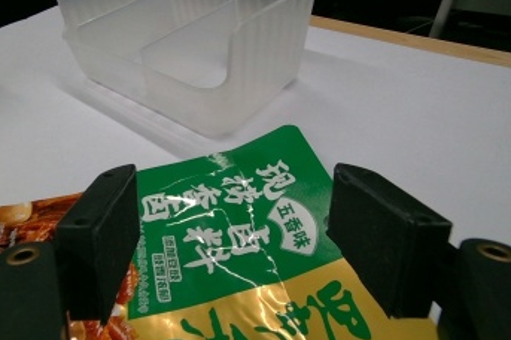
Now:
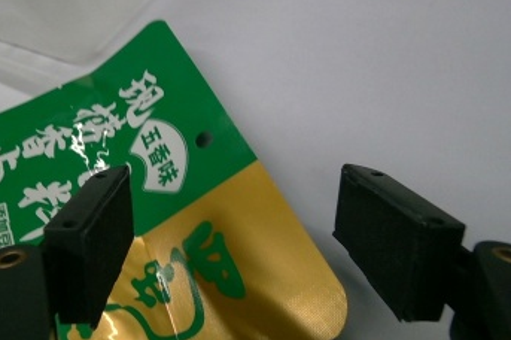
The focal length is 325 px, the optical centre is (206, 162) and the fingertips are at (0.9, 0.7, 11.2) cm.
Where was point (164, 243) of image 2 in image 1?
[300, 290]
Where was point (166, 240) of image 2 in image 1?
[302, 289]
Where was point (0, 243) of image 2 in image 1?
[170, 265]
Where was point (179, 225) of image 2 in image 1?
[313, 280]
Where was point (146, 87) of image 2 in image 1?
[280, 172]
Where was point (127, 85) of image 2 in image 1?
[263, 167]
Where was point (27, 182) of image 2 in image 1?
[189, 224]
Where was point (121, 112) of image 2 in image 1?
[258, 186]
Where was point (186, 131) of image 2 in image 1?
[315, 212]
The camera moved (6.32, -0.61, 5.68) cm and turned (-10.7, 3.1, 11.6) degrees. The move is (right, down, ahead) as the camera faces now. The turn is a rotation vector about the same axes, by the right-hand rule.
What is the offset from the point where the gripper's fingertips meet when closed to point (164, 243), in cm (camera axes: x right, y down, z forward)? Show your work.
Match in image 1: (300, 290)
Lens distortion: small
With the camera's turn undone = (300, 290) rotated by (10.7, -3.1, -11.6) degrees = (294, 205)
Shift in x = 294 - 164 = 130 px
Pixels from centre = 294 - 206 = 88 px
Depth = (focal length × move right - pixels from centre × move ahead) / shift = (325 × 6.32 - 88 × 5.68) / 130 = (2054 - 499.84) / 130 = 1554.16 / 130 = 12.0 cm
Right of the camera = (x - centre x) × depth / focal length = (164 - 206) × 12.0 / 325 = -1.6 cm
Down from the camera = (y - centre y) × depth / focal length = (243 - 162) × 12.0 / 325 = 3.0 cm
Offset = (right, down, depth) - fingertips = (-1.6, 3.0, 12.0) - (0.9, 0.7, 11.2) = (-2.5, 2.3, 0.8) cm
Between the fingers? no
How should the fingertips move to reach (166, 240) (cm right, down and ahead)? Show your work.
Match in image 1: (302, 289)
Lens distortion: small
With the camera's turn undone = (302, 289) rotated by (10.7, -3.1, -11.6) degrees = (295, 204)
Shift in x = 295 - 166 = 129 px
Pixels from centre = 295 - 206 = 89 px
Depth = (focal length × move right - pixels from centre × move ahead) / shift = (325 × 6.32 - 89 × 5.68) / 129 = (2054 - 505.52) / 129 = 1548.48 / 129 = 12.0 cm
Right of the camera = (x - centre x) × depth / focal length = (166 - 206) × 12.0 / 325 = -1.5 cm
Down from the camera = (y - centre y) × depth / focal length = (240 - 162) × 12.0 / 325 = 2.9 cm
Offset = (right, down, depth) - fingertips = (-1.5, 2.9, 12.0) - (0.9, 0.7, 11.2) = (-2.4, 2.2, 0.8) cm
Between the fingers? no
